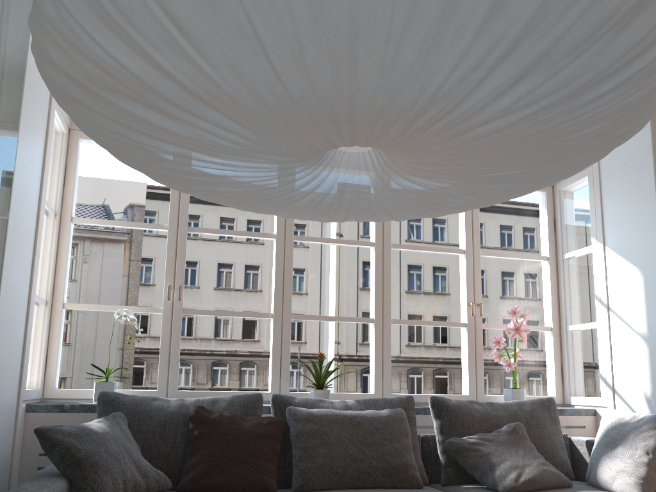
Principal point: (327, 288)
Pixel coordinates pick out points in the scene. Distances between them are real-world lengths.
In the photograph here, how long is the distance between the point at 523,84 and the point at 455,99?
0.40 ft

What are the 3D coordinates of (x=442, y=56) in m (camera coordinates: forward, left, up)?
(0.94, -0.19, 0.38)

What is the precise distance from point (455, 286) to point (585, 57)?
53.3 metres

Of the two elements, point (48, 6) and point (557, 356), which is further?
point (557, 356)

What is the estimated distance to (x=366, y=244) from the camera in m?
3.91

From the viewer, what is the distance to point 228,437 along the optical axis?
269 centimetres

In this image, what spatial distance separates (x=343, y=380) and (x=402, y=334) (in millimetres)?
7058

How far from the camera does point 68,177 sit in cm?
348

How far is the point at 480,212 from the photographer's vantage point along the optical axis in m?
53.3

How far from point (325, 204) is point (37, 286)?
28340 millimetres

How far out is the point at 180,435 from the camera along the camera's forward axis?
8.97ft

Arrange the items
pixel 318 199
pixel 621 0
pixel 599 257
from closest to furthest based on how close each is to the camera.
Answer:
pixel 621 0 < pixel 318 199 < pixel 599 257

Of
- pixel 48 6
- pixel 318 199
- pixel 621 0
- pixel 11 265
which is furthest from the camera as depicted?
pixel 11 265

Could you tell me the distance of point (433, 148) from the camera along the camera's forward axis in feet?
4.05

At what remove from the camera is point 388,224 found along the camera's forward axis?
3.96m

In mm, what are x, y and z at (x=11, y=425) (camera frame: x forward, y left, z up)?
(2700, 1510, -653)

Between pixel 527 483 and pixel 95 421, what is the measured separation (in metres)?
2.04

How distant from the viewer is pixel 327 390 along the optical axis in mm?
3451

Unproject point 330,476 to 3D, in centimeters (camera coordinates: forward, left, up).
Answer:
(270, -1, -89)

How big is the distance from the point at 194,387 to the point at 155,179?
2288 inches

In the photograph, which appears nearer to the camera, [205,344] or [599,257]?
[599,257]

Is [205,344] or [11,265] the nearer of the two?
[11,265]

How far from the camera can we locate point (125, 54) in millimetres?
1006
